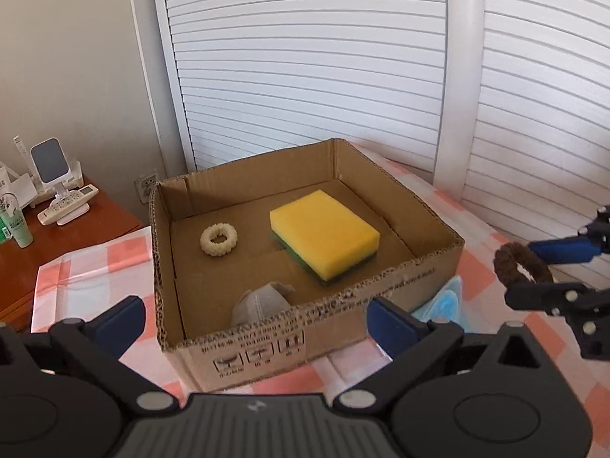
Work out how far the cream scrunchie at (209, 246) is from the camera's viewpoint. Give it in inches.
about 14.5 inches
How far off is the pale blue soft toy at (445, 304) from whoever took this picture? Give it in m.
about 0.246 metres
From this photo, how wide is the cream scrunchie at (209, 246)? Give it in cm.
about 4.2 centimetres
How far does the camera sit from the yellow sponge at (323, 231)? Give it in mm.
about 331 millimetres
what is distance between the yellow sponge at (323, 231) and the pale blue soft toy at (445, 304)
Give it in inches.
about 5.4 inches
